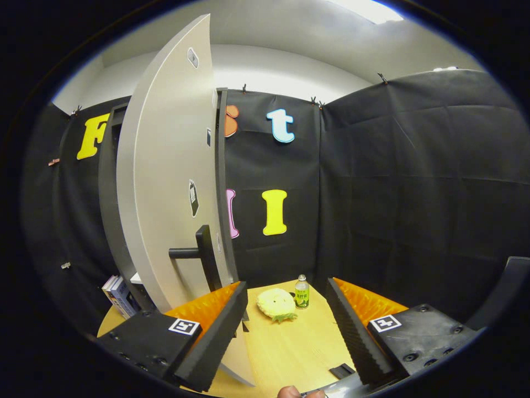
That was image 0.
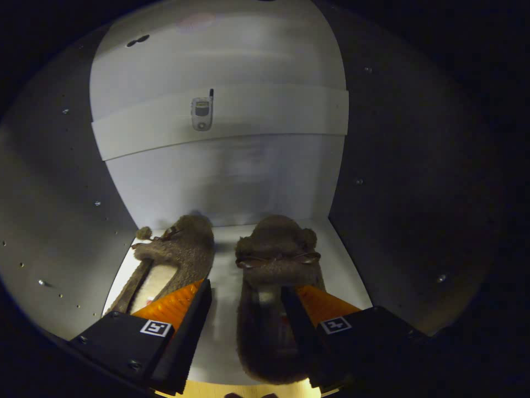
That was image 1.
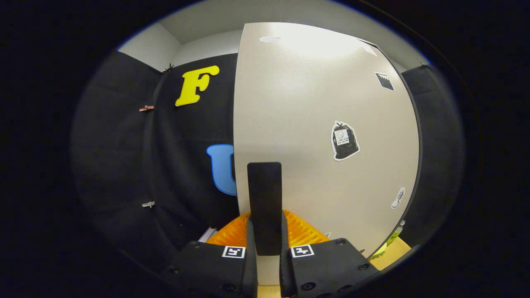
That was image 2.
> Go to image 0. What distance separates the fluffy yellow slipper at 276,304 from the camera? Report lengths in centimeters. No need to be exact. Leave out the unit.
60
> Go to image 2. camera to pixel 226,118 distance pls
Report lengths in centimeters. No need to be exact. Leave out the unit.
61
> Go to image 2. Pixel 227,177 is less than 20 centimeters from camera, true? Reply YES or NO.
NO
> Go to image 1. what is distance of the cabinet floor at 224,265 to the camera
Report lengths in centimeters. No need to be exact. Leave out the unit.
22
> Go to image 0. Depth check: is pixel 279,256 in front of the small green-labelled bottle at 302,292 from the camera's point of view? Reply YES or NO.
NO
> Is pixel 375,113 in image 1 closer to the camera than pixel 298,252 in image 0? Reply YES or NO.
YES
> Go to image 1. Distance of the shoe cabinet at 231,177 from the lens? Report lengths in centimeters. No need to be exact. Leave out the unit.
23
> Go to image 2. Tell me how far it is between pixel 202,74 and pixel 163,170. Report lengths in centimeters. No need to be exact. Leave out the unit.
68
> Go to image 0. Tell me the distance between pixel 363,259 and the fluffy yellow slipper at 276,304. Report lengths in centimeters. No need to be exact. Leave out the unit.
60
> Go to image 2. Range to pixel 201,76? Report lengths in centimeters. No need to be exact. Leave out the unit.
59
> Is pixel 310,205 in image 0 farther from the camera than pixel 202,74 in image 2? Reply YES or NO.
YES
